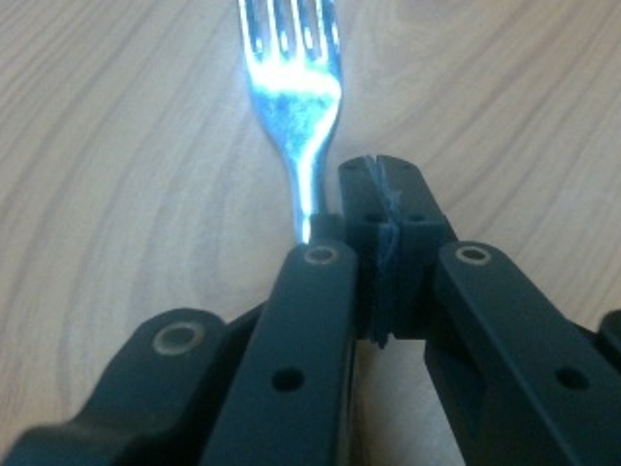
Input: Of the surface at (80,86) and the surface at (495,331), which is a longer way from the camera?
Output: the surface at (80,86)
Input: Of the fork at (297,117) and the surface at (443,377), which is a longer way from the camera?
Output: the fork at (297,117)
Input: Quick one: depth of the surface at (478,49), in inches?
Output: 4.3 inches
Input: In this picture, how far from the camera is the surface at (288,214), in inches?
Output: 4.2 inches
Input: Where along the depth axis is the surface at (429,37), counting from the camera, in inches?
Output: 4.3 inches
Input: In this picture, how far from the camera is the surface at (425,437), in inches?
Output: 4.2 inches
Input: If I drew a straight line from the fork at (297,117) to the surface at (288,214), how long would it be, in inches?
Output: 1.0 inches
